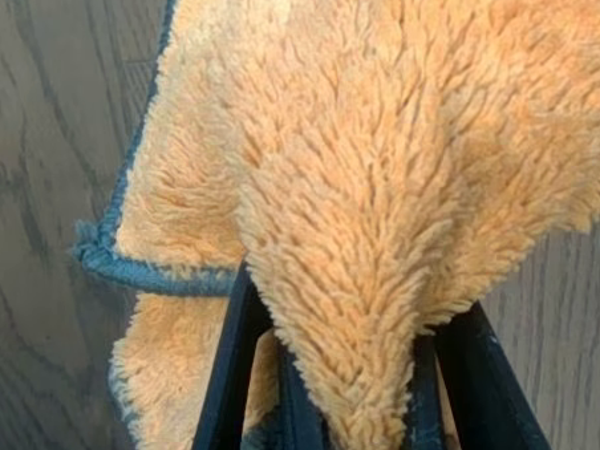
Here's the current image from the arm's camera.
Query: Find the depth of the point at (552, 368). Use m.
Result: 0.47 metres
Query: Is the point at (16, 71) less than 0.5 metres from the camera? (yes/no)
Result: Yes
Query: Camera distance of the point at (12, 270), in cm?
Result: 46 centimetres
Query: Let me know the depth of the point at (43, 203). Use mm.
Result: 449 millimetres
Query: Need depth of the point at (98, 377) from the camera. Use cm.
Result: 49 centimetres
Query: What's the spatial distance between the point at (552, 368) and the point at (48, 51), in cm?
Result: 31 centimetres
